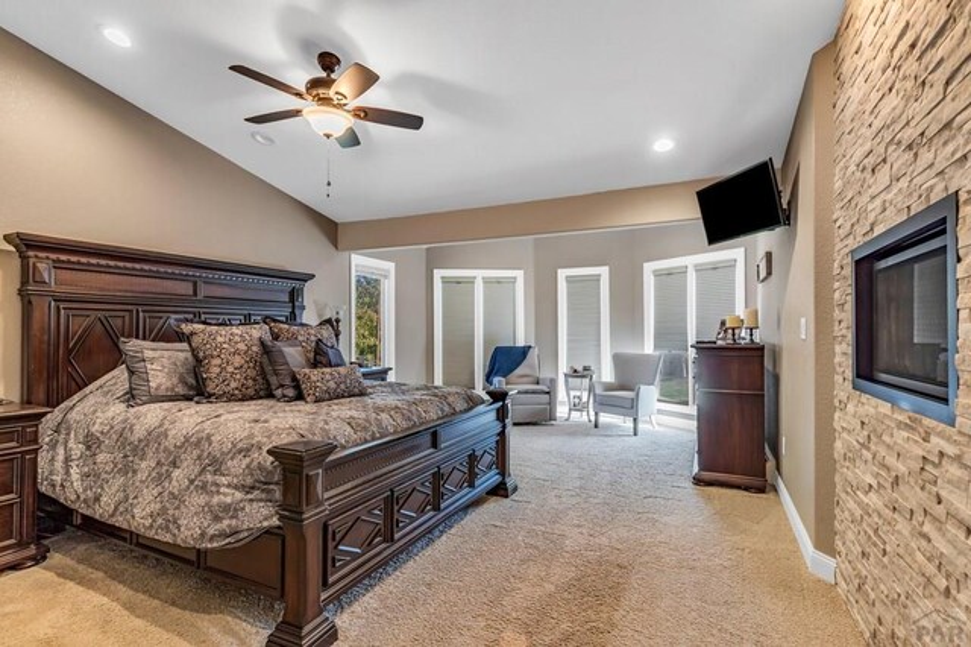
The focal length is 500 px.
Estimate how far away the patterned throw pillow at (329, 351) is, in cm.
340.8
